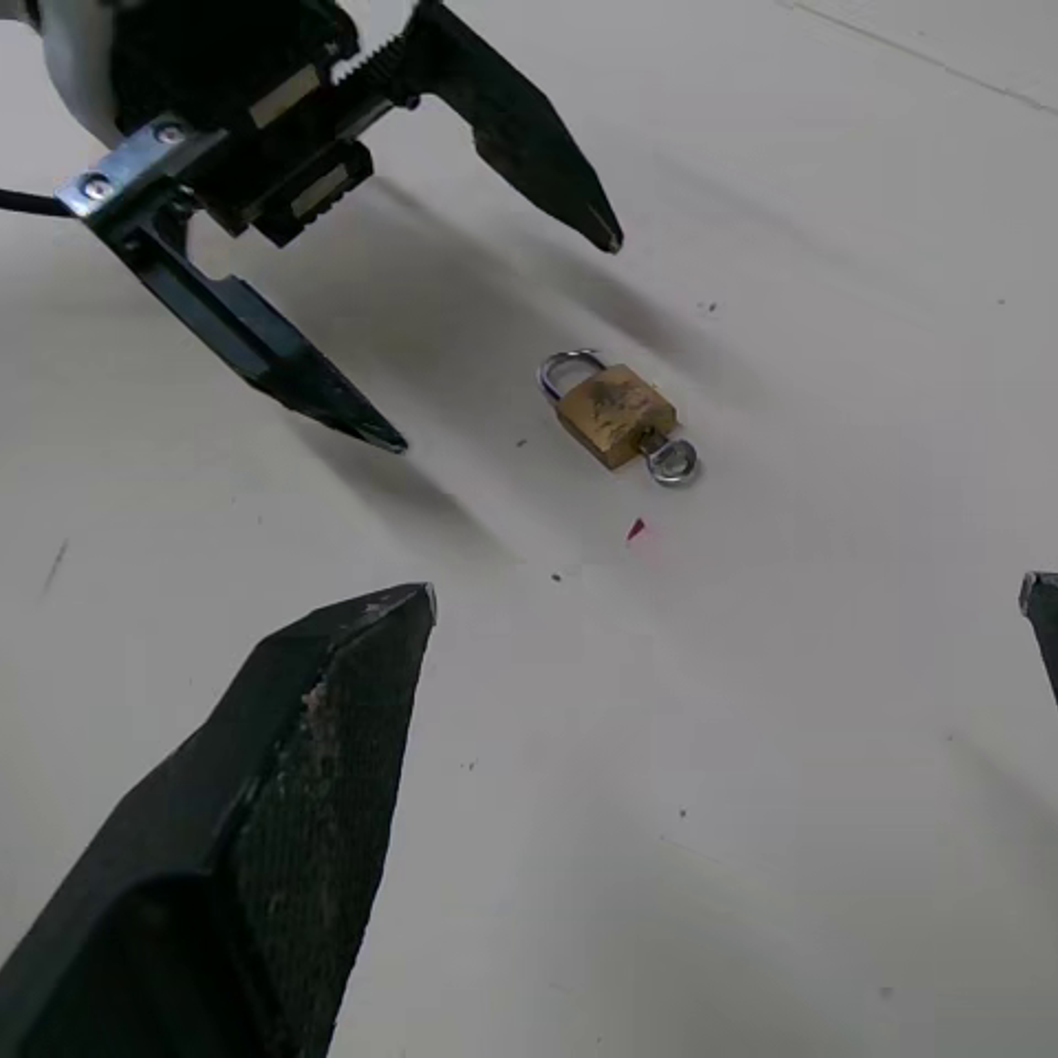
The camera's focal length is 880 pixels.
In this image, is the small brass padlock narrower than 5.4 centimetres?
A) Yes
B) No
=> A
